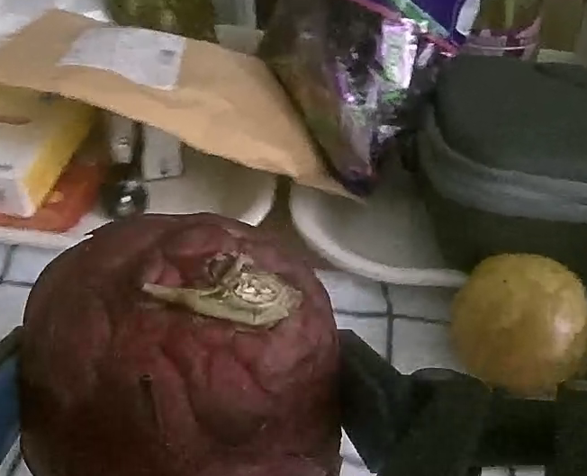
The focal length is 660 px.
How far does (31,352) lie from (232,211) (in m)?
0.243

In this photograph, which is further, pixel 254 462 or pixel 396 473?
pixel 254 462

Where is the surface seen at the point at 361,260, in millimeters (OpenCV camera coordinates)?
(32, 11, 316)

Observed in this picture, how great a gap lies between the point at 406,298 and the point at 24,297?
180 millimetres

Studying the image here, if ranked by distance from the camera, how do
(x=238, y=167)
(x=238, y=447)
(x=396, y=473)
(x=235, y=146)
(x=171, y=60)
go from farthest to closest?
(x=238, y=167), (x=171, y=60), (x=235, y=146), (x=238, y=447), (x=396, y=473)

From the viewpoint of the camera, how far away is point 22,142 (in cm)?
34.4

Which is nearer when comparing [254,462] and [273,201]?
[254,462]

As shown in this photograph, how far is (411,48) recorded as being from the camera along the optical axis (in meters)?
0.333

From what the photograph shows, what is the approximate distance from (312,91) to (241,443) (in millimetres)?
269

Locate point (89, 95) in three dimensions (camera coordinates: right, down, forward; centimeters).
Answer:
(-9.1, -6.4, 28.8)

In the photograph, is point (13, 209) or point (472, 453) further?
point (13, 209)

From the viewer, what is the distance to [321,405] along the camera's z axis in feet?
0.370

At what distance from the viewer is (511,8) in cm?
40.9

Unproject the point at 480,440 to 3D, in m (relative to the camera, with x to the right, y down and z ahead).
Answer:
(0.025, 0.027, 0.084)

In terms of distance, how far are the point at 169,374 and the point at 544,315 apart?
0.188m

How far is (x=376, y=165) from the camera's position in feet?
1.131

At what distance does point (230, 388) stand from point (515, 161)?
0.211m

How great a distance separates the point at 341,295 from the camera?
31.3 cm

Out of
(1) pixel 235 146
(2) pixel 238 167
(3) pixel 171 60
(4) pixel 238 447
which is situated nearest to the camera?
(4) pixel 238 447

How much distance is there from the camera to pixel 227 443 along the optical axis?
103mm

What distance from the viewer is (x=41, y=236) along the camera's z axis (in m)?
0.317

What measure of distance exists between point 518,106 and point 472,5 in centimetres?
6.6

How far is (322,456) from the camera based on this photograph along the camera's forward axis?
0.371 feet
